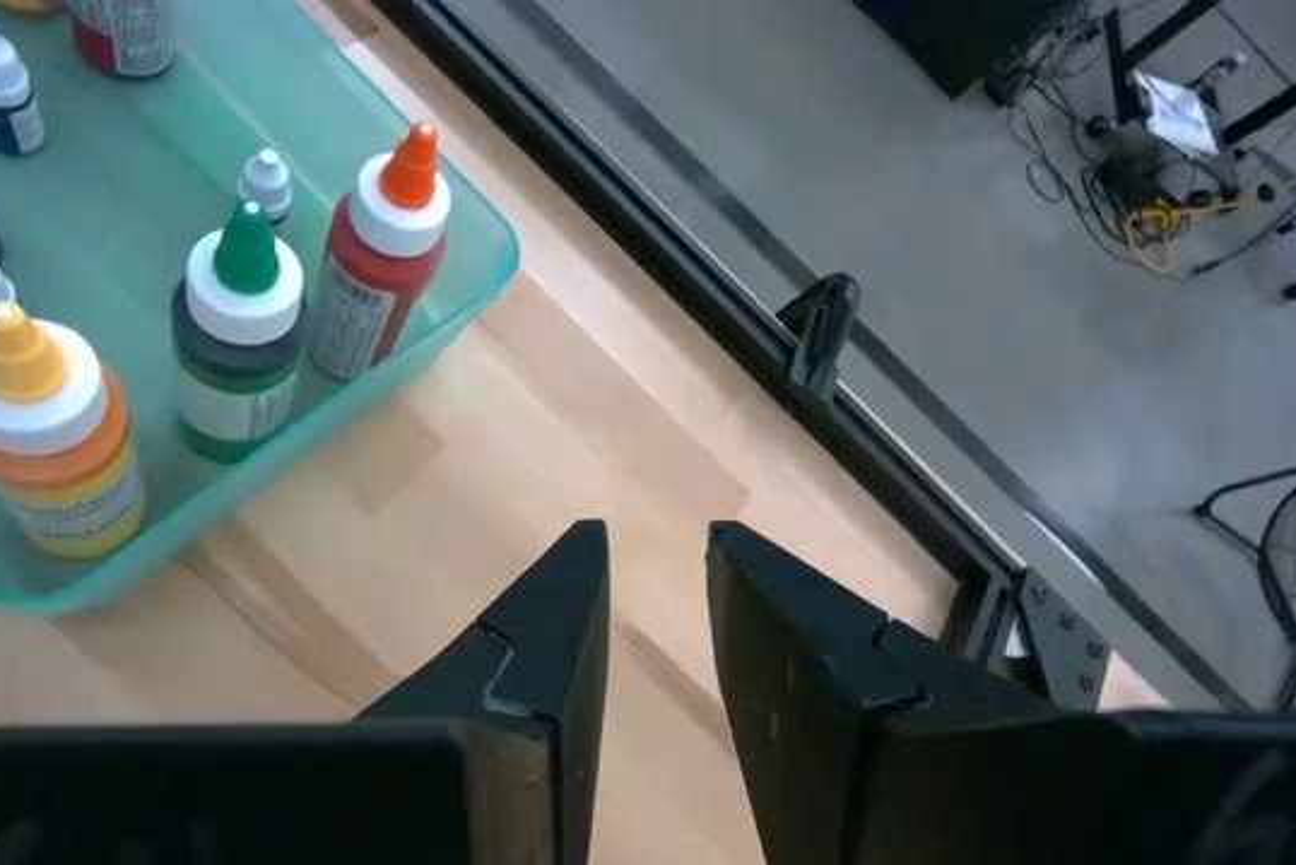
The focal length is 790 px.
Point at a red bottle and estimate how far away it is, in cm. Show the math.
Location: (386, 251)
Edge pixels: (328, 238), (438, 263)
Size in pixels = sqrt((438 - 328)**2 + (263 - 238)**2) = 113 px
Physical size ~ 3.2 cm
Depth = focal length * physical size / size in pixels = 790 * 3.2 / 113 = 22.4 cm
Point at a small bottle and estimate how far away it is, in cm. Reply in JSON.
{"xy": [6, 109], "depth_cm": 25.0}
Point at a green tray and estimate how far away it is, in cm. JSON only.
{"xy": [107, 203], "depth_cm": 28.2}
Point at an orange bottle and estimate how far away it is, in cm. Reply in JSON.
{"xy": [42, 410], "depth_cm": 15.8}
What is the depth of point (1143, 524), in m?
2.072
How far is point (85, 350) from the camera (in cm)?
16.8
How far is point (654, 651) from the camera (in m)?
0.309
